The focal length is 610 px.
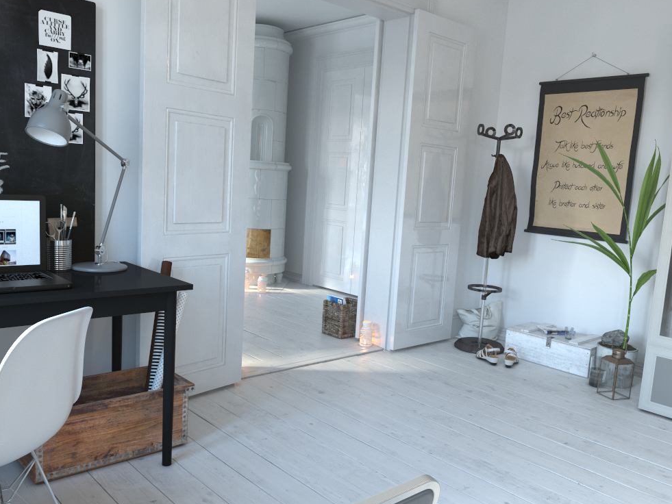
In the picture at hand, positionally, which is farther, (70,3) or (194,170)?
(194,170)

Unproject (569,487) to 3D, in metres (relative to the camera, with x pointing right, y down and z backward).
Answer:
(0.97, 0.98, -2.49)

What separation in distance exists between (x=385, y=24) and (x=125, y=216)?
238 cm

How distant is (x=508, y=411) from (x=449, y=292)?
1.47 metres

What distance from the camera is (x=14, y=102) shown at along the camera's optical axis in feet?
8.34

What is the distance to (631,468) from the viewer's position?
2.70 meters

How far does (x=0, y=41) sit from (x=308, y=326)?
308 cm

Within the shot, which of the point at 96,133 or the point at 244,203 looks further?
the point at 244,203

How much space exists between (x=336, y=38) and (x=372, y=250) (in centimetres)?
303

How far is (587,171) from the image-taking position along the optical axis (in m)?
4.35

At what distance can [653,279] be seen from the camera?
13.4ft

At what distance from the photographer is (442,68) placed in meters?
4.27

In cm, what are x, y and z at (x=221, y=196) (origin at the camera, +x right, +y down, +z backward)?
(-60, -29, -320)

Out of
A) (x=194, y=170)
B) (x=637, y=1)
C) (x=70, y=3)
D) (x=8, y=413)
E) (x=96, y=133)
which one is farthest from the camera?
(x=637, y=1)

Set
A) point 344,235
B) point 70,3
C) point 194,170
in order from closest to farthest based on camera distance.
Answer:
point 70,3 < point 194,170 < point 344,235

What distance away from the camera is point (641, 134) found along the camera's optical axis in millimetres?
4105

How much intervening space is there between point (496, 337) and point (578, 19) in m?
2.46

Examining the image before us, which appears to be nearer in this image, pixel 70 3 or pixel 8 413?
pixel 8 413

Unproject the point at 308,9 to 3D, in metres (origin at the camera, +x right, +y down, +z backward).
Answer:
(-0.26, -2.35, -5.93)

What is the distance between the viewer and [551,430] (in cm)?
308

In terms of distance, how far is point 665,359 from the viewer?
334 centimetres

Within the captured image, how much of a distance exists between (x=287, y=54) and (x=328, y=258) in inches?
87.2

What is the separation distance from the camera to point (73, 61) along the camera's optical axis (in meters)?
2.68
